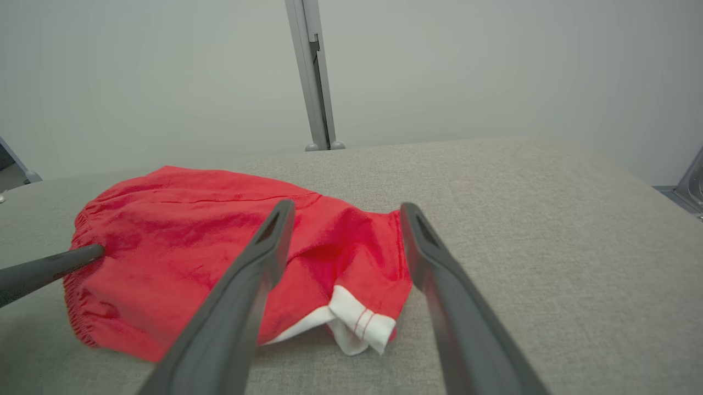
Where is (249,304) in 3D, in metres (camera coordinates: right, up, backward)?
(-0.026, -0.028, -0.068)

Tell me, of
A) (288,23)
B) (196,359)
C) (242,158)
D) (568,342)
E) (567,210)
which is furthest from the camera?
(288,23)

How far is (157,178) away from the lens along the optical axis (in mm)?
272

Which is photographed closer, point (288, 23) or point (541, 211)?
point (541, 211)

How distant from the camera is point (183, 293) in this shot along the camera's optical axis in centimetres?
18.5

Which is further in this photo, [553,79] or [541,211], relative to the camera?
[553,79]

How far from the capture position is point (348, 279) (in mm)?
168

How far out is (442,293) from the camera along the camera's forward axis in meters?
0.070

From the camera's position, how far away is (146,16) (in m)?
0.572

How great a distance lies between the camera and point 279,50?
0.604 metres

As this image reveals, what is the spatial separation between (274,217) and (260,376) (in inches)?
5.18

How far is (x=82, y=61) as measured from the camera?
24.92 inches

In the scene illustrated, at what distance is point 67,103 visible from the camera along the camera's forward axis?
0.697 metres

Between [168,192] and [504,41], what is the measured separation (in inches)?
26.63

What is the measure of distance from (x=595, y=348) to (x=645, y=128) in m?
0.812

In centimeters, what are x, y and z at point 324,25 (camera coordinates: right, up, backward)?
(-5.5, 36.3, -57.2)

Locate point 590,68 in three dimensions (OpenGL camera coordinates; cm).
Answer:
(53.8, 28.3, -57.8)

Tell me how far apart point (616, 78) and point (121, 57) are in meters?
1.164

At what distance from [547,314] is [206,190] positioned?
0.302 meters

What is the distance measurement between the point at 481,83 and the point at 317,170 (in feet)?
1.590

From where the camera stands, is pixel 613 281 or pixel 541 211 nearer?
pixel 613 281

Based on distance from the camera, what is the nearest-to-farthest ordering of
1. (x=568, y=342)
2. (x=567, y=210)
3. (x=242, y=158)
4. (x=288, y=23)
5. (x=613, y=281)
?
(x=568, y=342) < (x=613, y=281) < (x=567, y=210) < (x=242, y=158) < (x=288, y=23)

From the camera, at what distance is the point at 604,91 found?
1.983 ft
